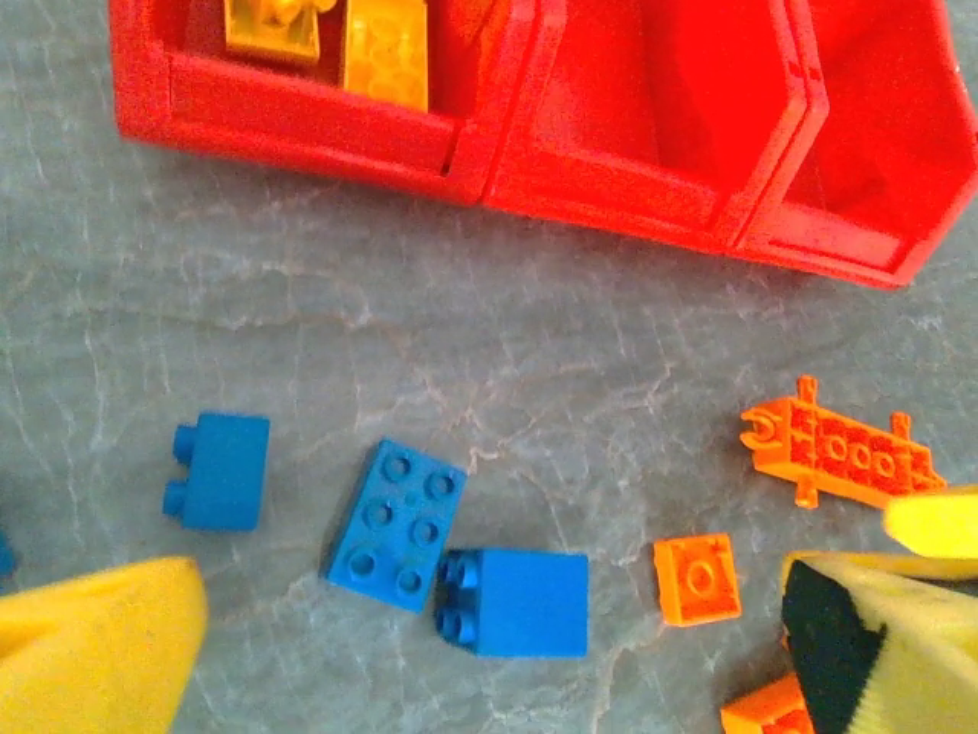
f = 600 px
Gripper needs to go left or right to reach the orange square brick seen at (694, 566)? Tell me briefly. I'd say right.
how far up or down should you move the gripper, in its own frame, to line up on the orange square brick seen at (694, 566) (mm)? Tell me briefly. Move the gripper 104 mm down.
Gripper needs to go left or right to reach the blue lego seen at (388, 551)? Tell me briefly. I'd say left.
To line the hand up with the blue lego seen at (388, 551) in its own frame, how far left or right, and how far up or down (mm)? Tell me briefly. You'd move 32 mm left and 62 mm down.
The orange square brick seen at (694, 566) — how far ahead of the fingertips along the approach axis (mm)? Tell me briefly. 114 mm along the approach axis.
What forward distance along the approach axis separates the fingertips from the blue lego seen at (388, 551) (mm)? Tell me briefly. Around 75 mm forward.
